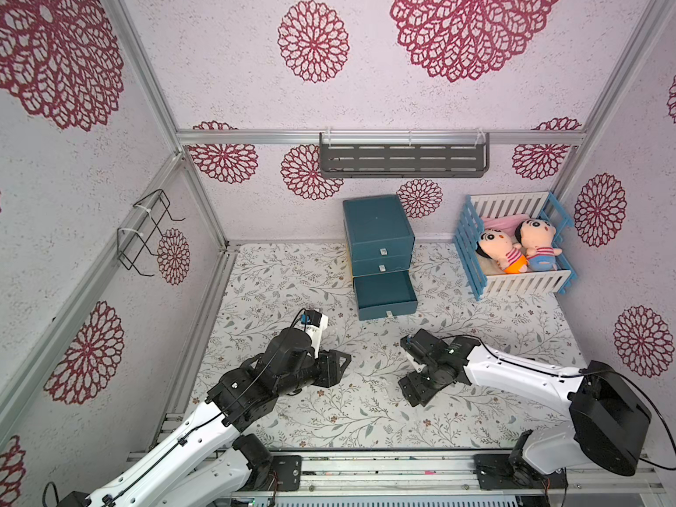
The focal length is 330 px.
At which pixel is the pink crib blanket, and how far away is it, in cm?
(509, 223), 114.8 cm
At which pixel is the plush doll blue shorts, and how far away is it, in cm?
(535, 236), 104.2 cm
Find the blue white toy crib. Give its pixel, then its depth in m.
(511, 242), 1.058 m
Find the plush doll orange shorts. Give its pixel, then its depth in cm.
(510, 256), 104.2 cm
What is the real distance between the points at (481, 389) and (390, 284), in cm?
42.4
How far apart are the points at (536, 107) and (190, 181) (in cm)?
105.7
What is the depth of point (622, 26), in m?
0.77
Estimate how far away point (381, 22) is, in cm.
75.5
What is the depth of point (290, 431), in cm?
81.6
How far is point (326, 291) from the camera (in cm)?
110.1
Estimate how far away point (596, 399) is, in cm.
43.2
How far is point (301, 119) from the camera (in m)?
0.93
